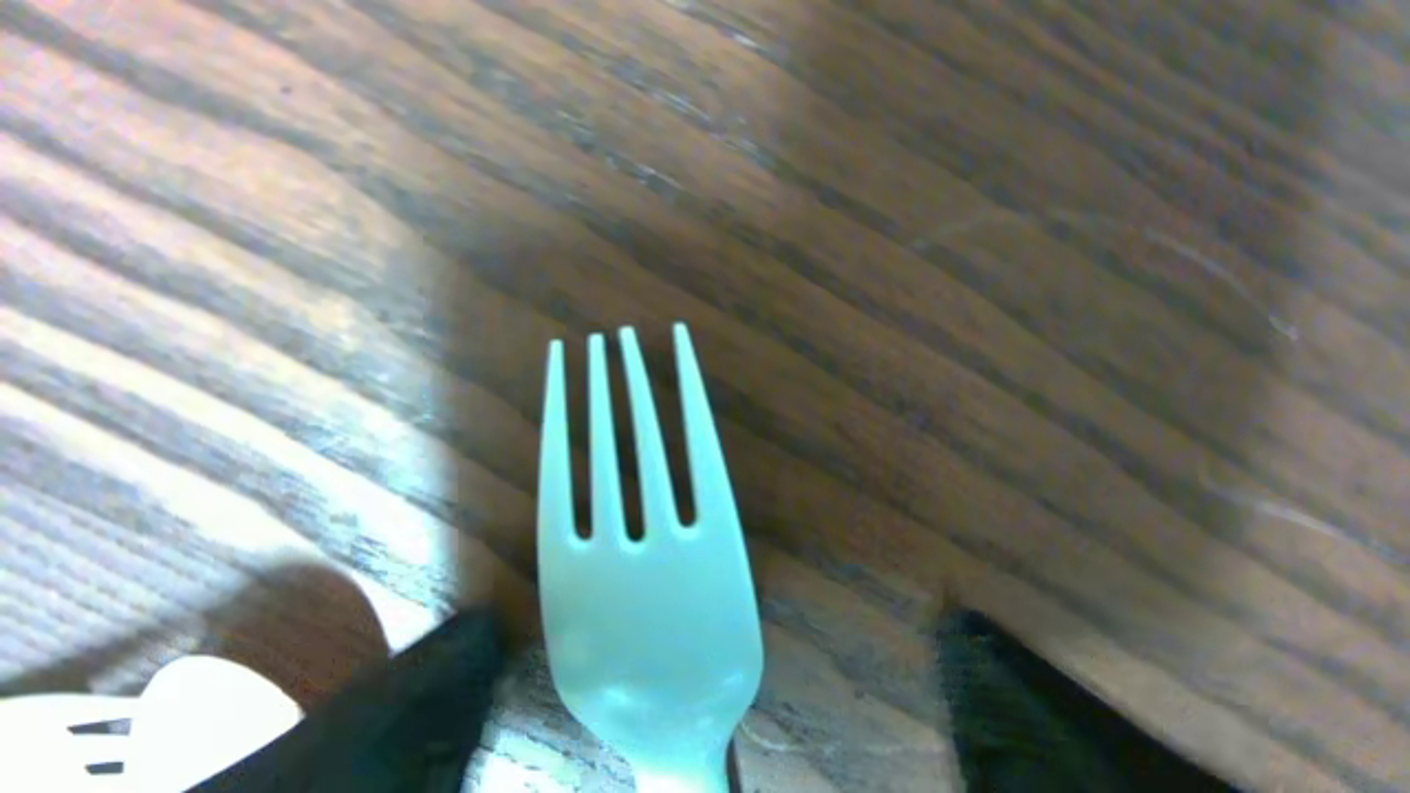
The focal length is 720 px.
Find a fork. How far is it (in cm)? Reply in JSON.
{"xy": [653, 637], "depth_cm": 8.4}
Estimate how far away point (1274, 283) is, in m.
0.088
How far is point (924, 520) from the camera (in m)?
0.094
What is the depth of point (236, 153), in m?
0.085
